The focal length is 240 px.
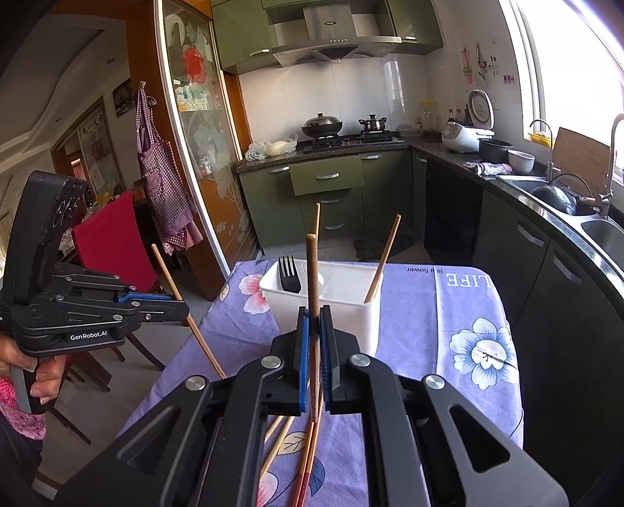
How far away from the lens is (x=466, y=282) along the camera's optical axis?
0.436 metres

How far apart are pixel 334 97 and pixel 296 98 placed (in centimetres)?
33.8

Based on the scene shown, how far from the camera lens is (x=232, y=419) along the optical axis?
0.054 metres

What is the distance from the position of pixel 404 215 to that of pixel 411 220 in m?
0.086

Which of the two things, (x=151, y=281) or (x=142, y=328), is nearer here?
(x=151, y=281)

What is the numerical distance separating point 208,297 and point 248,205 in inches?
30.70

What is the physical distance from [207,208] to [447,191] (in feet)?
4.386

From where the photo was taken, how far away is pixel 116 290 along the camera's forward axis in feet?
0.506

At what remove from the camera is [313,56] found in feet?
4.914

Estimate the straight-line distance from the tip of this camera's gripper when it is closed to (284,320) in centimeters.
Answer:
19.8

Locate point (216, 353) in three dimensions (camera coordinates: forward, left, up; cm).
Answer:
(40.3, 17.7, -18.2)

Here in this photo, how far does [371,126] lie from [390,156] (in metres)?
0.350

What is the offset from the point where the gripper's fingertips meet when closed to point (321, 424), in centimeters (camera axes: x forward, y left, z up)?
(14.3, -1.5, -19.2)

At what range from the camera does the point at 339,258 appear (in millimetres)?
1892

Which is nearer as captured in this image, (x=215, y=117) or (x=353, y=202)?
(x=215, y=117)

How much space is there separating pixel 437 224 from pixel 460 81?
1.232 meters

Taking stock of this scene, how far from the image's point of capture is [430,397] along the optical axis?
2.37 inches

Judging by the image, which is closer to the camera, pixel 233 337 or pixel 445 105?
pixel 233 337

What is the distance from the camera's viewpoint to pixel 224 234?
146.6 cm

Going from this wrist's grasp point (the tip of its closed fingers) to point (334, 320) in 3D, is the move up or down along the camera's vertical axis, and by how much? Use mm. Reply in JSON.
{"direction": "down", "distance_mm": 36}

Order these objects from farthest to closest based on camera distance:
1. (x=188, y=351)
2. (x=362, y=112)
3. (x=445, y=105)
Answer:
(x=362, y=112) → (x=445, y=105) → (x=188, y=351)

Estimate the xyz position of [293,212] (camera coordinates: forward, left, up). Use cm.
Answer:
(184.4, 13.2, 34.7)

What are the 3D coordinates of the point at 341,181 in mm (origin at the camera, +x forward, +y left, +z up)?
(1577, -214, 521)

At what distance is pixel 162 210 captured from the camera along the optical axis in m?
1.130

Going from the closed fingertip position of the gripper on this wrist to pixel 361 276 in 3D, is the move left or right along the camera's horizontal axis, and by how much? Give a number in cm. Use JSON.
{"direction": "right", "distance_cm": 6.3}

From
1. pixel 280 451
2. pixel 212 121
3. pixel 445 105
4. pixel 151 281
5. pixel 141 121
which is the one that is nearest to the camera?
pixel 280 451

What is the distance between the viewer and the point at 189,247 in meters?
1.385
